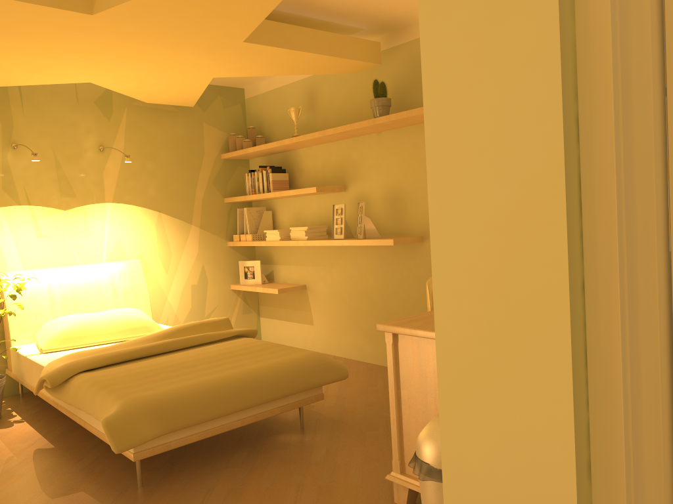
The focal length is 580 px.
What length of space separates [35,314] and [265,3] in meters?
2.80

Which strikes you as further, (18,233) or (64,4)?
(18,233)

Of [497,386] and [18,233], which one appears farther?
[18,233]

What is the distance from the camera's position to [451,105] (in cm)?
131

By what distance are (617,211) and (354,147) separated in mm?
3413

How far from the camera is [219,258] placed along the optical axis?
531cm

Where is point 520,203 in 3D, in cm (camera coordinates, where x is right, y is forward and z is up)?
(38, 120, 10)

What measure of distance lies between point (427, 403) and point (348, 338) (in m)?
2.52

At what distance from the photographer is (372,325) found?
444cm

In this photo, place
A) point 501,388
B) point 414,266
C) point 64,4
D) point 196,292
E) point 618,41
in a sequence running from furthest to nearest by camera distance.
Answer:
point 196,292
point 414,266
point 64,4
point 501,388
point 618,41

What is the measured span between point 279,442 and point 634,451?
6.97ft

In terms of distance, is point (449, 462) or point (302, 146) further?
point (302, 146)

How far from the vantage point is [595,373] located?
1.17 metres

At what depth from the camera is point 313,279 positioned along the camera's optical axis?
494 centimetres

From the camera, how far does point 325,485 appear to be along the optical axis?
249 cm

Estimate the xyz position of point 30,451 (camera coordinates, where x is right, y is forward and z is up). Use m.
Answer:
(-1.62, 3.09, -1.06)

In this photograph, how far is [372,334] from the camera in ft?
14.6

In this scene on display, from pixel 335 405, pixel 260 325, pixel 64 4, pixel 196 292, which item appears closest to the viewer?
pixel 64 4

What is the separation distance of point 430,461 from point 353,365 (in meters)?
2.81

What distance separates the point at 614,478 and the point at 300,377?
194 cm

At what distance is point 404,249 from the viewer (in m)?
4.14

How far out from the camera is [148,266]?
487 centimetres

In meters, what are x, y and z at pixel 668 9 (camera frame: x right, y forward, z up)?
(0.64, 1.13, 0.47)
